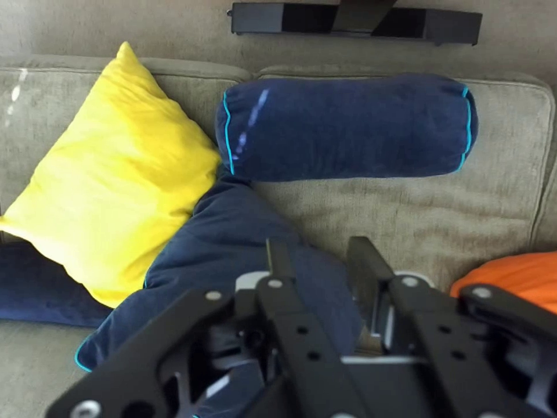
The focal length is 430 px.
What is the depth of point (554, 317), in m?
0.11
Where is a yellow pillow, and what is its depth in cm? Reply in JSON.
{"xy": [122, 177], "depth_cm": 73.2}
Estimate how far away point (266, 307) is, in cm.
11.4
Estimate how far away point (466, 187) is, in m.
0.81
